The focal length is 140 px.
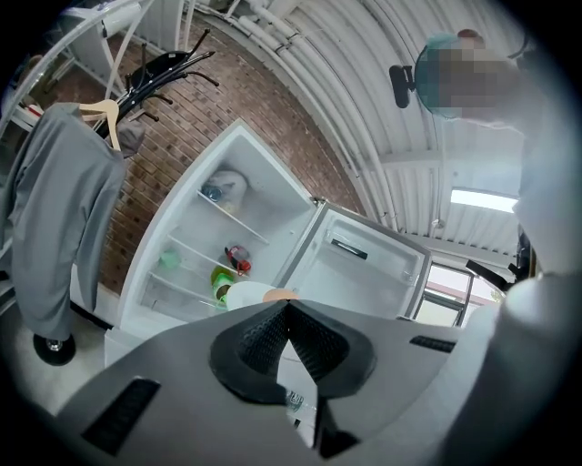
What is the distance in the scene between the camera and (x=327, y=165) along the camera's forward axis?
1.41 meters

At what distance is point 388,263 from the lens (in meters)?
0.41

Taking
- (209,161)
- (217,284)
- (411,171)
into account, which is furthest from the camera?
(411,171)

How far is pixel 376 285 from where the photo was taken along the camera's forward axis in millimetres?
396

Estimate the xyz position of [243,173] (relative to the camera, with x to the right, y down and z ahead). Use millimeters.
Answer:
(-222, -282, 600)

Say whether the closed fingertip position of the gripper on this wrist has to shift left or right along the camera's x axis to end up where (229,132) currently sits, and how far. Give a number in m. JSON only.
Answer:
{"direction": "left", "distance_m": 0.193}

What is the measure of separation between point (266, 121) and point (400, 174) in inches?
71.22

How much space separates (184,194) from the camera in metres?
0.31

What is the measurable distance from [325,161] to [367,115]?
2.453 feet

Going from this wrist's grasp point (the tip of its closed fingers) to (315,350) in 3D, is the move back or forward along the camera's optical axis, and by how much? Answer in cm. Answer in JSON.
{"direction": "back", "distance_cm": 3.6}

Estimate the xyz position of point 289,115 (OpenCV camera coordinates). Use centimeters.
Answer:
(-0.6, -108.4, 103.4)

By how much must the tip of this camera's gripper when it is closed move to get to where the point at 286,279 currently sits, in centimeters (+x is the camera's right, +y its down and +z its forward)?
(-2.0, 11.2, 35.8)

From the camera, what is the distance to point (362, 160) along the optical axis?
1.35 metres

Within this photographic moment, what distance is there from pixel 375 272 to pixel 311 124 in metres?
1.49

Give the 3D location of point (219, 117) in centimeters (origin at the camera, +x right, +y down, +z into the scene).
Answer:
(-48.9, -79.8, 72.2)

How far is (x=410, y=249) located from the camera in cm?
39.8

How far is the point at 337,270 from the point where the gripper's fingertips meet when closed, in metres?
0.38

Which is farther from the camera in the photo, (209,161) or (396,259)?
(396,259)

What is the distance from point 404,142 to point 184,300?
2.31 metres

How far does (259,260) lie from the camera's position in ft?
2.10

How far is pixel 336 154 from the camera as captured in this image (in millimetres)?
1471

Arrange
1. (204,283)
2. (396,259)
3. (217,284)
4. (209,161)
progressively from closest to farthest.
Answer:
(209,161) → (396,259) → (217,284) → (204,283)

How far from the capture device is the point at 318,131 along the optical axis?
1262mm

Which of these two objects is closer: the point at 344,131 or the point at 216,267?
the point at 216,267

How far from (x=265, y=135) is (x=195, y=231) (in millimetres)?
878

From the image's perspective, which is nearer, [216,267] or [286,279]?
[286,279]

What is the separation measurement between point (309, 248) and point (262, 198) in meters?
0.46
